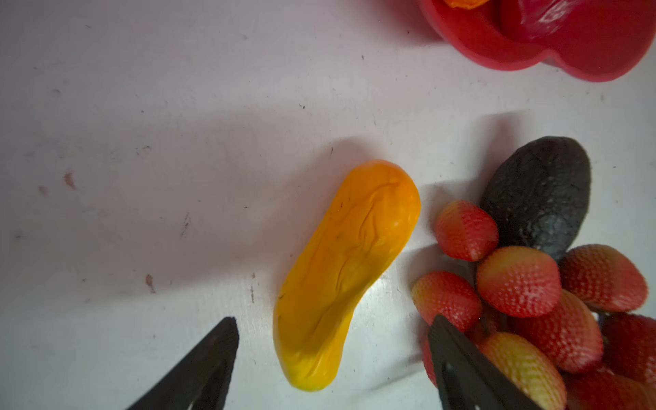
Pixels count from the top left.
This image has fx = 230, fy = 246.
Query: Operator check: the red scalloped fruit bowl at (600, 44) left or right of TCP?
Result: right
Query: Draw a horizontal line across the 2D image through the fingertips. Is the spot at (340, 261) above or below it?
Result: above
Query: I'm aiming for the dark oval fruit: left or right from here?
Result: right
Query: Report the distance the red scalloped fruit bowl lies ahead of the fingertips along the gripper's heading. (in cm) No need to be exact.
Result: ~9 centimetres
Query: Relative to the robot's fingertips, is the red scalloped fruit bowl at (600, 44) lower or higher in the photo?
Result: higher
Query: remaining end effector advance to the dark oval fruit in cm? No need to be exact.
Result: ~6 centimetres
